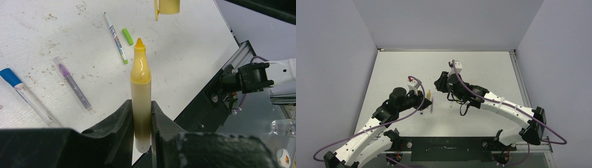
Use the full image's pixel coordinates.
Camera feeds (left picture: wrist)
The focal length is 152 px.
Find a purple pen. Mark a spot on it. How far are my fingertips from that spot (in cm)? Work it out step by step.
Where the fingertips would meet: at (141, 103), depth: about 14.9 cm
Purple pen: at (71, 82), depth: about 29.3 cm
Forward = object depth - fingertip depth = 29.3 - 14.9 = 14.4 cm
Right of the fingertips: about -14.3 cm
Down from the fingertips: about -2.4 cm
Total distance = sqrt(forward^2 + right^2 + down^2) = sqrt(14.4^2 + (-14.3)^2 + (-2.4)^2) = 20.4 cm
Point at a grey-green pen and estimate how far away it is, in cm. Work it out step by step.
Position in the image: (116, 38)
Opposite edges: (104, 12), (126, 63)
Size in the image = sqrt((126 - 104)^2 + (63 - 12)^2) = 56 px
Real size: about 13.2 cm
Distance = focal length * real size / size in the image = 152 * 13.2 / 56 = 35.8 cm
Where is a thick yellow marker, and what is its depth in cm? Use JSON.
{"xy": [141, 80], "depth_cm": 9.4}
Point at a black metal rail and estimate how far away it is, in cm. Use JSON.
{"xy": [209, 101], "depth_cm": 48.5}
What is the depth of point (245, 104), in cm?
58.8
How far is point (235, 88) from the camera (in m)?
0.479
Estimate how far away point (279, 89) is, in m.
0.684
